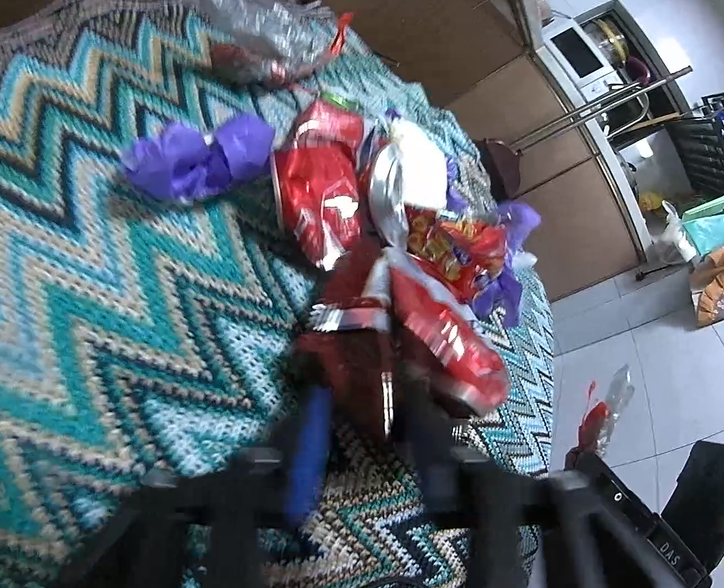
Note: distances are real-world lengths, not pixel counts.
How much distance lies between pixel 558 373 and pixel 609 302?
316 millimetres

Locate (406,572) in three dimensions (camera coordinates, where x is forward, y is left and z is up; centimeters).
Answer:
(13.1, -2.3, -14.4)

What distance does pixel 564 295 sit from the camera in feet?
4.018

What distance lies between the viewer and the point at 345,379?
11.7 cm

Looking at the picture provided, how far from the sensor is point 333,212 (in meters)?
0.161

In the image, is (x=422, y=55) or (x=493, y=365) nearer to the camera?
(x=493, y=365)

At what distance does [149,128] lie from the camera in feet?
0.417

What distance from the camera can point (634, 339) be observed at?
89.1 cm

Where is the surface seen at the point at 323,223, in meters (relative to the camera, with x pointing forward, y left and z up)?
(0.156, 0.018, 0.033)

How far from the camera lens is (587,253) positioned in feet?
3.625

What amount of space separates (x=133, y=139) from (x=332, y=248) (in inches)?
4.43

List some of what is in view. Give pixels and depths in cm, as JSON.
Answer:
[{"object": "dark red wrapper", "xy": [354, 371], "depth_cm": 11.6}, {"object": "purple plastic wad", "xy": [199, 159], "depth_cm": 11.6}, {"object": "shiny red snack bag", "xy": [442, 338], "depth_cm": 12.5}]

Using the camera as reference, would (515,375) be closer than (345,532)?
No

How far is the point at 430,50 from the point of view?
636 millimetres

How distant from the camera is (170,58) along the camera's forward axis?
0.146m

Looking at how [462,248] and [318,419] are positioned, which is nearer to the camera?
[318,419]

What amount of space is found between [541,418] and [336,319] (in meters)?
0.312

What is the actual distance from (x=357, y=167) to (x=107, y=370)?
5.86 inches
